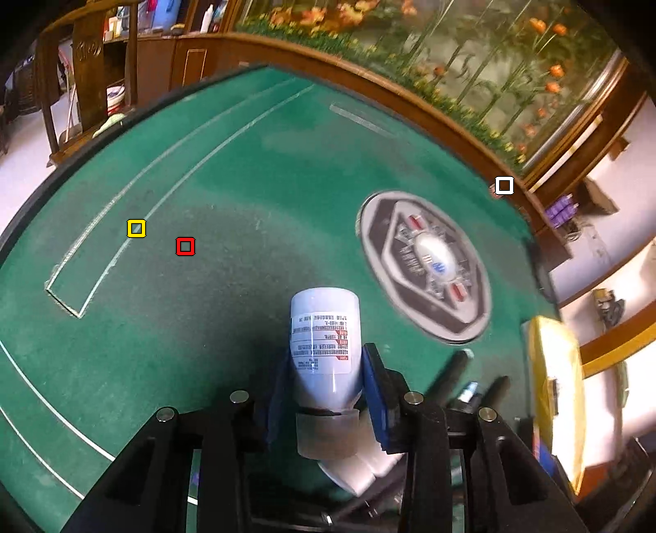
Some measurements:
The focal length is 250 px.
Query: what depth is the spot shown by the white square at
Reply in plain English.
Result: Roughly 41.4 in from the viewpoint.
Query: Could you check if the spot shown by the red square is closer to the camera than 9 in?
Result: yes
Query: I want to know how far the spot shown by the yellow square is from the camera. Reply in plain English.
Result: 5.8 in.
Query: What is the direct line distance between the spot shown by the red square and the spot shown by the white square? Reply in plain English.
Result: They're about 59.2 in apart.
